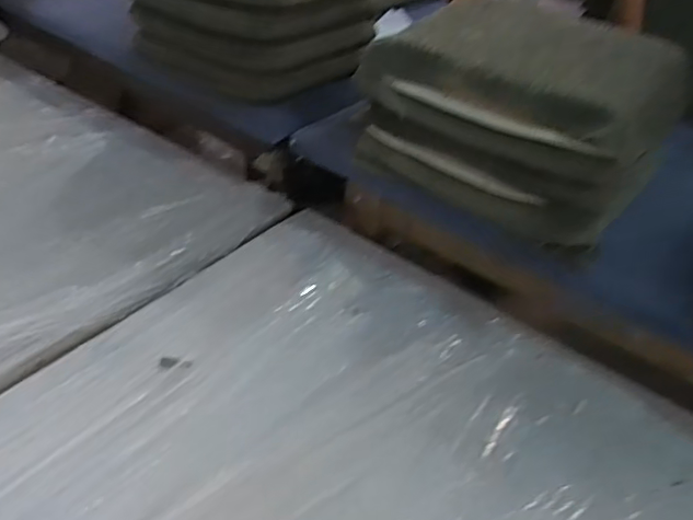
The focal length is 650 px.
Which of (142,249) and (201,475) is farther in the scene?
(142,249)

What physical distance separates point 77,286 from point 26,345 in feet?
0.422

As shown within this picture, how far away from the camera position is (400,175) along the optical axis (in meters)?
1.167

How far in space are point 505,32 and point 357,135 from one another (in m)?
0.305

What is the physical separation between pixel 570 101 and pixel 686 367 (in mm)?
460

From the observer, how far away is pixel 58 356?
956 mm

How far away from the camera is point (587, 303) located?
1281 millimetres

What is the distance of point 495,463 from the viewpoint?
2.912 feet

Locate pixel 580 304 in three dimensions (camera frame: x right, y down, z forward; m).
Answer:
(0.464, 0.089, 1.294)

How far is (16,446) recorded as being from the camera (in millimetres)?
828

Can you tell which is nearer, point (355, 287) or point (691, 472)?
point (691, 472)

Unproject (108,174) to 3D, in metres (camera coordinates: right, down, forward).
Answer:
(-0.489, -0.176, 1.330)

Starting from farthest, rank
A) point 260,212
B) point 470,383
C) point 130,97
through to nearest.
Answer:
point 130,97 > point 260,212 > point 470,383

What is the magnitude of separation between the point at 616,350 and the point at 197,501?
31.66 inches

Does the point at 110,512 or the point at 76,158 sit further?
the point at 76,158

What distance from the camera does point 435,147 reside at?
106.9 centimetres

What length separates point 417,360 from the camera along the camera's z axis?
1.006 m

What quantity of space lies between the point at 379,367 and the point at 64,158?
2.739 ft

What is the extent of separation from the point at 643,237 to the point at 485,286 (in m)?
0.322

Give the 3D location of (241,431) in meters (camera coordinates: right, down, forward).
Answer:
(-0.141, 0.230, 0.873)

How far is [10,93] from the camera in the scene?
1606mm

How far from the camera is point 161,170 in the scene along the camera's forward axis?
136.1 centimetres

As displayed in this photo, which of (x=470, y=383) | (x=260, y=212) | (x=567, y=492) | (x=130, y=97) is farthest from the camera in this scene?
(x=130, y=97)
